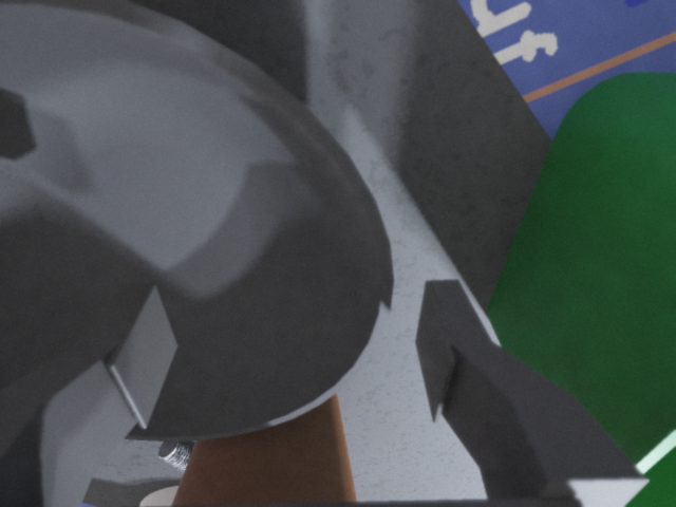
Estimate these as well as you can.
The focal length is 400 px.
So how much further back is the bowl at <181, 216> than the spot at <131, 94>, then?
Answer:
By about 2.7 cm.
Would you say the spot at <520, 168> is behind the spot at <260, 102>, depth-wise, from the camera's view? Reply YES or NO.
Answer:
YES.
Looking at this photo, would you say the spot at <380, 64> is nearer to the camera than the spot at <231, 209>? Reply YES or NO.
Answer:
YES.
Checking: how far is the spot at <523, 55> from my camera right now?
Answer:
I'd say 10.7 cm.
Can you tell if the spot at <268, 174> is more than 20 cm away from the camera? Reply YES or NO.
Answer:
NO.
